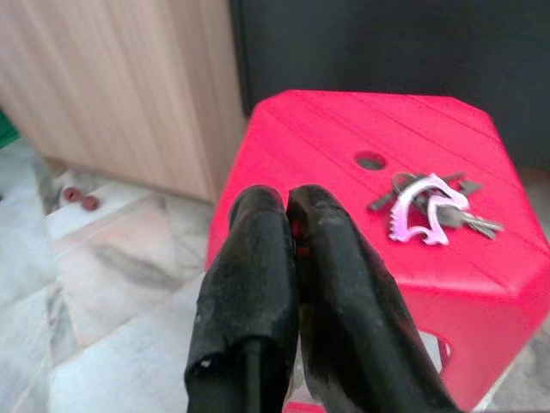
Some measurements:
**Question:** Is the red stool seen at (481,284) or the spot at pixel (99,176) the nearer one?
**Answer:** The red stool seen at (481,284)

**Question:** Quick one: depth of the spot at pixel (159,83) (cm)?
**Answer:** 58.7 centimeters

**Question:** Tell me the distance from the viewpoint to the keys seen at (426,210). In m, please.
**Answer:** 0.247 meters

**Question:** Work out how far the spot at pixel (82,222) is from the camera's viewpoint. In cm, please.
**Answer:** 88.3 centimeters

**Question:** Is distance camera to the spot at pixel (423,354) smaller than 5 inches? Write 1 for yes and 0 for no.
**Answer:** 1

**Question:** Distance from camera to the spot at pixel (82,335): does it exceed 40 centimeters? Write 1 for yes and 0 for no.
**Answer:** 1

